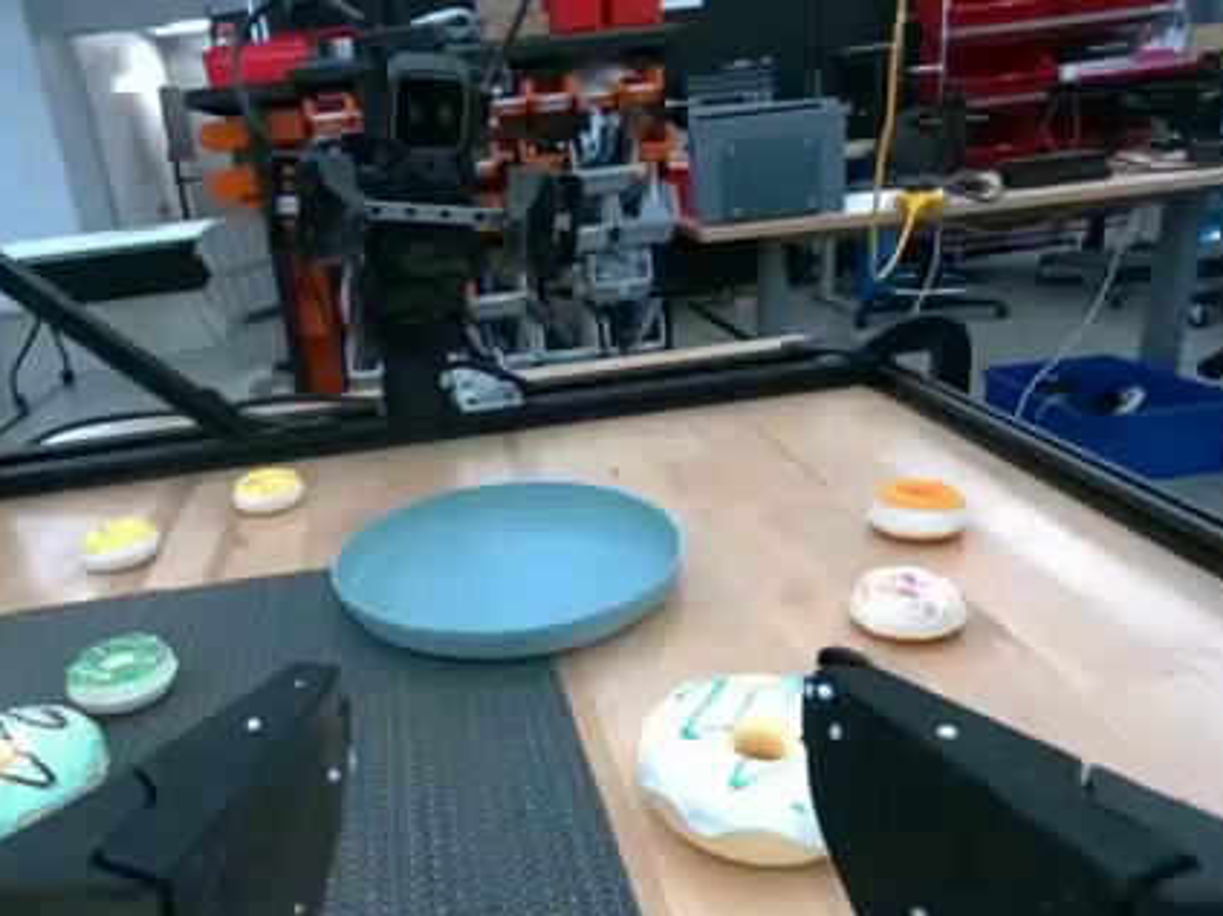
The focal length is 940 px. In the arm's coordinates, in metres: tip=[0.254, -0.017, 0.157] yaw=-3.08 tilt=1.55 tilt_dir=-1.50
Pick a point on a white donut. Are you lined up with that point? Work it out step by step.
White donut: at (732, 798)
Spot straight below the gripper: below the image
Offset right in the image ≈ 0.049 m
Offset up in the image ≈ 0.146 m
Image right, in the arm's axes = (cos(yaw), sin(yaw)) = (cos(-3.08), sin(-3.08)) = (-0.998, -0.062)
Image up, in the arm's axes = (-sin(yaw), cos(yaw)) = (0.062, -0.998)
Move = offset right × image right + offset up × image up = 0.049 × (-0.998, -0.062) + 0.146 × (0.062, -0.998) = (-0.040, -0.149) m
New position = tip + move = (0.254, -0.017) + (-0.040, -0.149) = (0.214, -0.166) m
Length of the move = √((-0.040)² + (-0.149)²) = 0.154 m
Lined up (within 0.02 m)? 0.154 ≥ 0.02, so no
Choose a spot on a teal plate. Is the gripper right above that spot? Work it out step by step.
Teal plate: at (510, 567)
Spot straight below the gripper: below the image
Offset right in the image ≈ -0.018 m
Offset up in the image ≈ 0.372 m
Image right, in the arm's axes = (cos(yaw), sin(yaw)) = (cos(-3.08), sin(-3.08)) = (-0.998, -0.062)
Image up, in the arm's axes = (-sin(yaw), cos(yaw)) = (0.062, -0.998)
Move = offset right × image right + offset up × image up = -0.018 × (-0.998, -0.062) + 0.372 × (0.062, -0.998) = (0.041, -0.370) m
New position = tip + move = (0.254, -0.017) + (0.041, -0.370) = (0.295, -0.387) m
Length of the move = √(0.041² + (-0.370)²) = 0.372 m
Lined up (within 0.02 m)? 0.372 ≥ 0.02, so no
